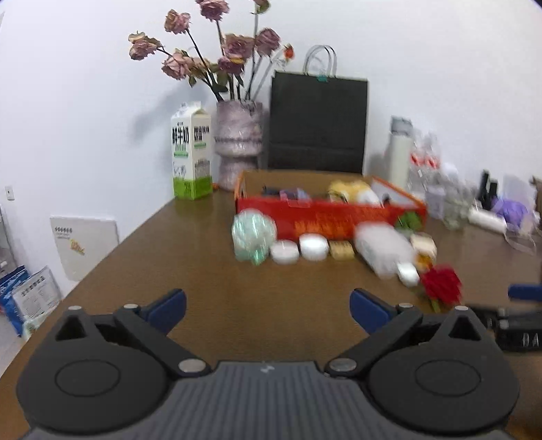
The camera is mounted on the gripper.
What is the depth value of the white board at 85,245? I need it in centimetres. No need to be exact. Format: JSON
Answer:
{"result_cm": 90}
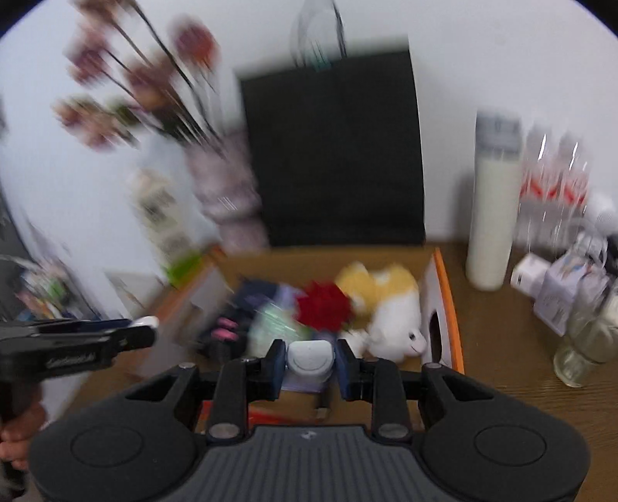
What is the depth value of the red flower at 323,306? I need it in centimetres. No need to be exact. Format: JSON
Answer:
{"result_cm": 29}
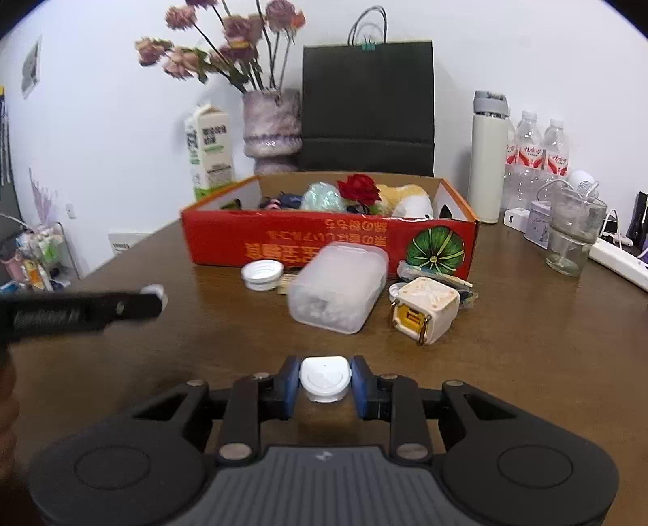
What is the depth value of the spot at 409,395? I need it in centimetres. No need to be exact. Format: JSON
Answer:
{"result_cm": 8}
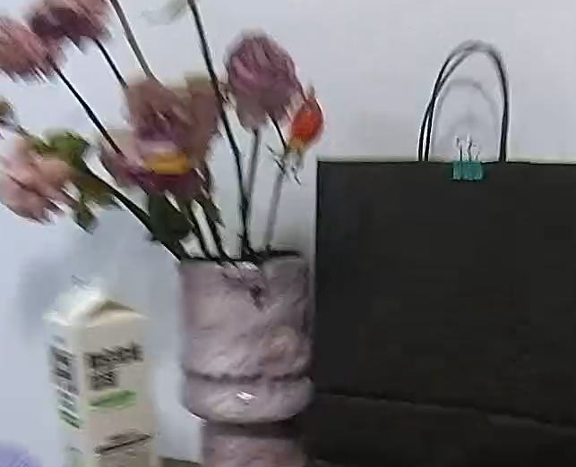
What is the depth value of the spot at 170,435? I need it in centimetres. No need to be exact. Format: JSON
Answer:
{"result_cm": 75}
